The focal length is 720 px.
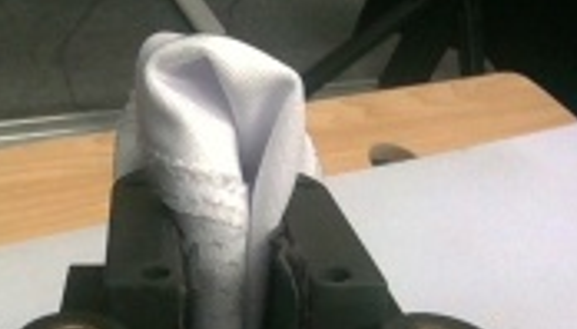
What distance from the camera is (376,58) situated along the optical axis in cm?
189.5

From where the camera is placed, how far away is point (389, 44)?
186.5cm

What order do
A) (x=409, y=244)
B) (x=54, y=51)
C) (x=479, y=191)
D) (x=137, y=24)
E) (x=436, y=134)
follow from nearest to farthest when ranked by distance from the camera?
(x=409, y=244)
(x=479, y=191)
(x=436, y=134)
(x=54, y=51)
(x=137, y=24)

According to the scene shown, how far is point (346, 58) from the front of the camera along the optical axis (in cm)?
170.6

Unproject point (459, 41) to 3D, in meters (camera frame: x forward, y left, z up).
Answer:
(1.717, -0.366, 0.270)

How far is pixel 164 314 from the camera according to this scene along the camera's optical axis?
75 millimetres

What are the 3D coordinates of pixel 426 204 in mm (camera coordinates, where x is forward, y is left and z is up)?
(543, -95, -29)

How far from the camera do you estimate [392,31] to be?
173.5 centimetres

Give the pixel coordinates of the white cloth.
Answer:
(213, 111)

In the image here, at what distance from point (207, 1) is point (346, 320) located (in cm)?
190.5

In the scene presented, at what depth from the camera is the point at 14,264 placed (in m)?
0.377

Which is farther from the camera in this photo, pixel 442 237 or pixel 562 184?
pixel 562 184

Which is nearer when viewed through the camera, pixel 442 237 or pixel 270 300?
pixel 270 300

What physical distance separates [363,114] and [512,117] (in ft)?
0.528

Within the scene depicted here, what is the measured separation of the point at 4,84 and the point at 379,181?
3.603 ft

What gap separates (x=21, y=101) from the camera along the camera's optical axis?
4.578 feet

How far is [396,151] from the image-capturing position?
61.6cm
